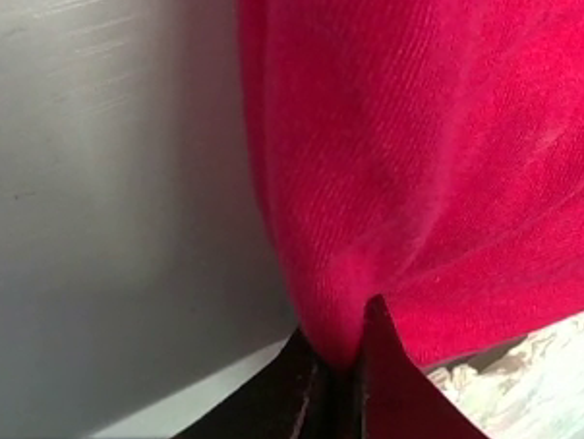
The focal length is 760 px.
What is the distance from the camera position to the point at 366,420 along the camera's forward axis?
0.09 m

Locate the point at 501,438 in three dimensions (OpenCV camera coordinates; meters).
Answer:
(0.078, 0.082, 0.274)

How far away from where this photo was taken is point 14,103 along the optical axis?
0.08 m

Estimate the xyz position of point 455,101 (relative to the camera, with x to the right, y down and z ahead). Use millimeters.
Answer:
(24, -17, 109)

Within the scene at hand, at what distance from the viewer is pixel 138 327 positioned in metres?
0.12

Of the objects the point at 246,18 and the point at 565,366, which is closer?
the point at 246,18

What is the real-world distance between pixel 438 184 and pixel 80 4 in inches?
2.40

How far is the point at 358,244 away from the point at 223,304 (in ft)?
0.08

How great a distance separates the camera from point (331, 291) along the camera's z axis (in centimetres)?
11.9

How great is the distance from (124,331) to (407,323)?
59 mm

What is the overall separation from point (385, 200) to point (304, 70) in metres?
0.03

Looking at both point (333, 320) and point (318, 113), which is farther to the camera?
point (333, 320)

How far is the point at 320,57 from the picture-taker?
94 millimetres

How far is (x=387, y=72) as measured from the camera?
0.10 meters

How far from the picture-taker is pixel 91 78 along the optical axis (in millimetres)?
86

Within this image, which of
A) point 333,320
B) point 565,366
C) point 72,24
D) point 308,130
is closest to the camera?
point 72,24

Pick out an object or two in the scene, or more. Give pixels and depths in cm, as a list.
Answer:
- red cloth (565, 39): 11.8 cm

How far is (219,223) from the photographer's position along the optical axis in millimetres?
113
